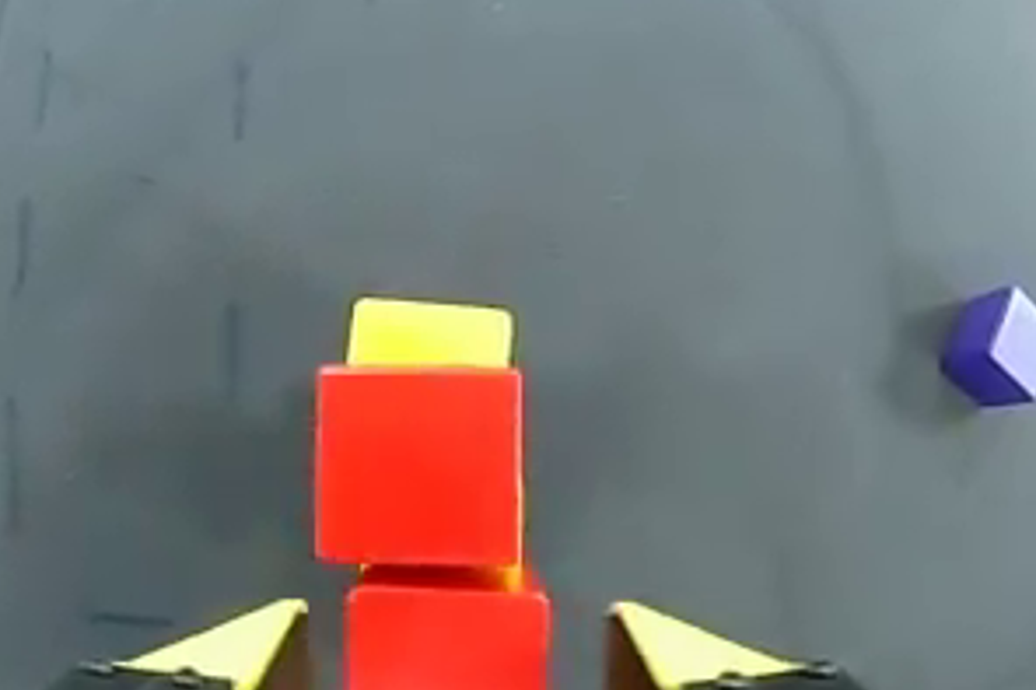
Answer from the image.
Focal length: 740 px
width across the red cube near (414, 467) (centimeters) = 3.0
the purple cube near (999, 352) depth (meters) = 0.199
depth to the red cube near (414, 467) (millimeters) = 106
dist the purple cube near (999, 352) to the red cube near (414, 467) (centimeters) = 21.1
